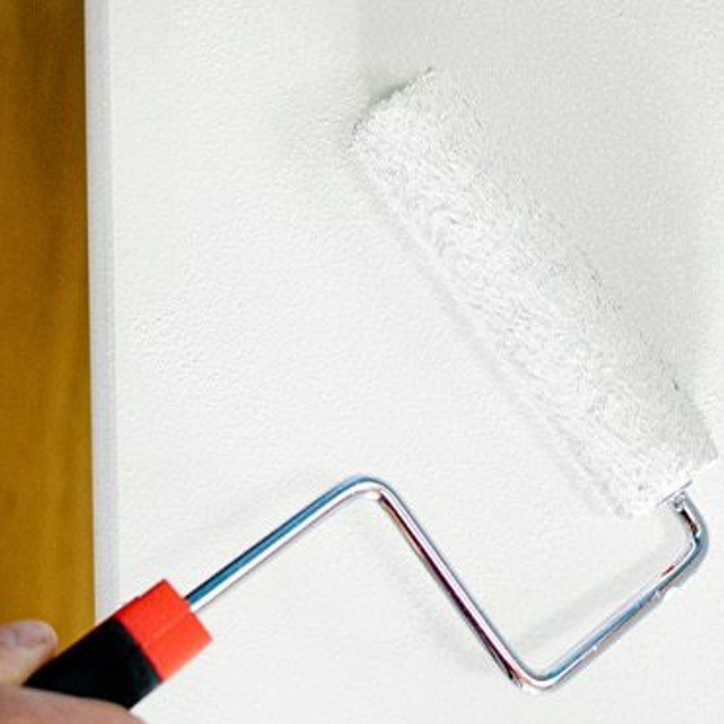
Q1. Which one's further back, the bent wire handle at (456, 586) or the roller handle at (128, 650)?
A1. the bent wire handle

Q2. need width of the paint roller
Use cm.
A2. 17.6 cm

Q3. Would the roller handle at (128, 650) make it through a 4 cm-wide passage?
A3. yes

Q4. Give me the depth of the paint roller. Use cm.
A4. 59.5 cm

